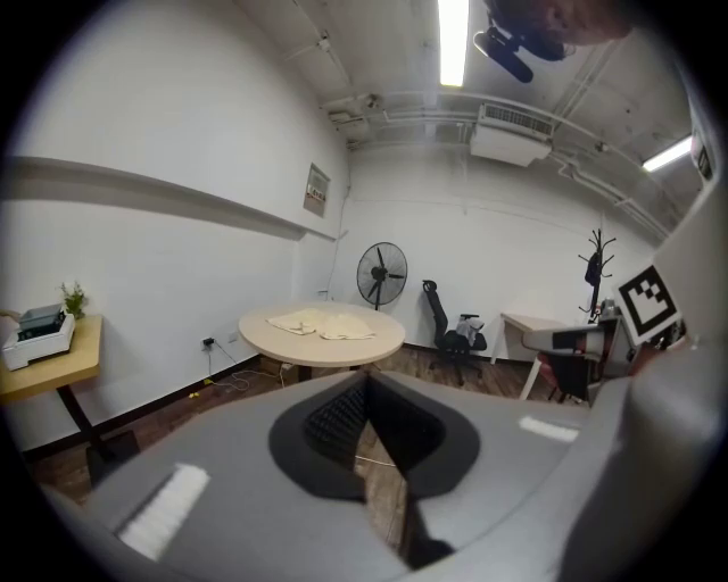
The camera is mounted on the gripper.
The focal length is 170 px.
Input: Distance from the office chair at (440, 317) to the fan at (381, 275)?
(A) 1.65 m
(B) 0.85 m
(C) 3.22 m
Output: B
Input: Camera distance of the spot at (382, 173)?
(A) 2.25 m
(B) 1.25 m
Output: A
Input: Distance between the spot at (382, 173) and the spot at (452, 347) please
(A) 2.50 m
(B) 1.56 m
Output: A
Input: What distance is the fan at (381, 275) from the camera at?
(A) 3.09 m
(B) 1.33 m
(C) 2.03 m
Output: C
